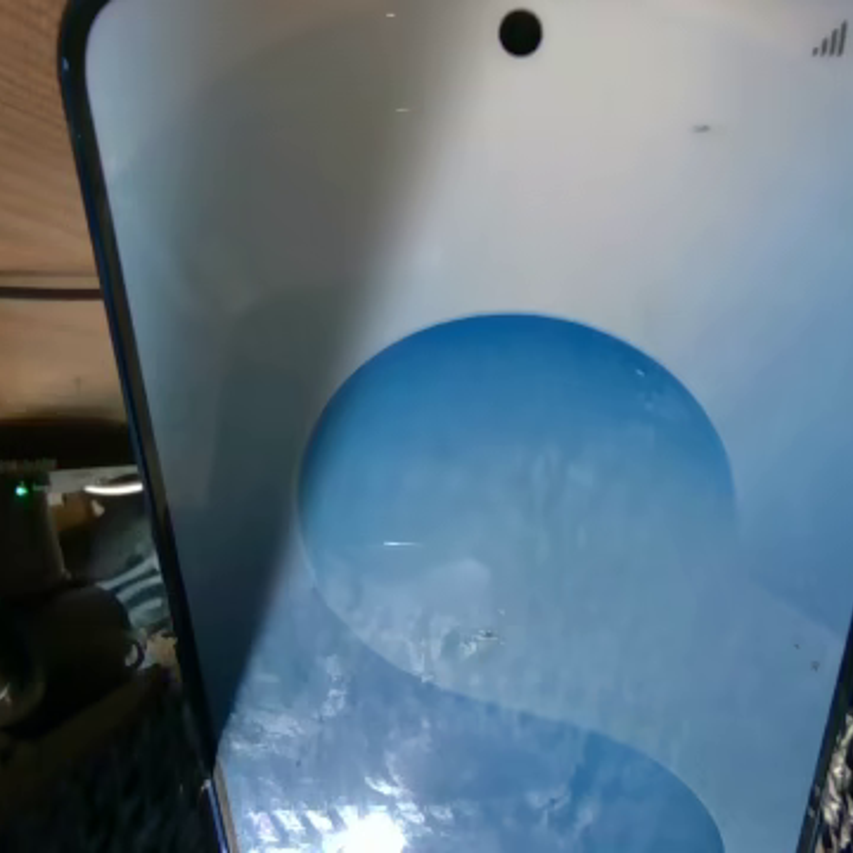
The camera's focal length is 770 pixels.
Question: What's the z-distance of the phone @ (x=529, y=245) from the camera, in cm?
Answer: 6.4 cm

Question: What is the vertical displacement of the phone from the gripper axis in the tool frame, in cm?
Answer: 5.7 cm up

